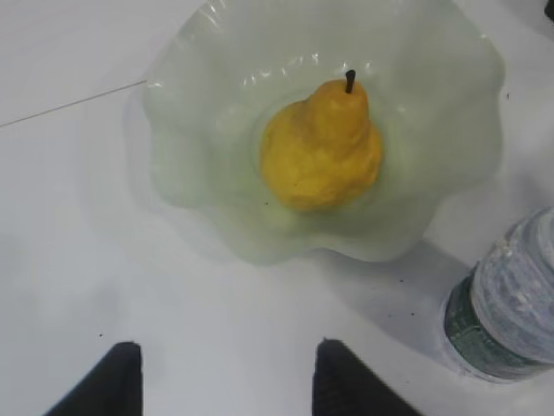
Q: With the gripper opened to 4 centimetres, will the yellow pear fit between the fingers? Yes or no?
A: No.
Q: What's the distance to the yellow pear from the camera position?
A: ~30 centimetres.
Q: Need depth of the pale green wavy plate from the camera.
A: ~36 centimetres.
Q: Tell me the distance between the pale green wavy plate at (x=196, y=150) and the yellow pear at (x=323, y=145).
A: ~10 centimetres.
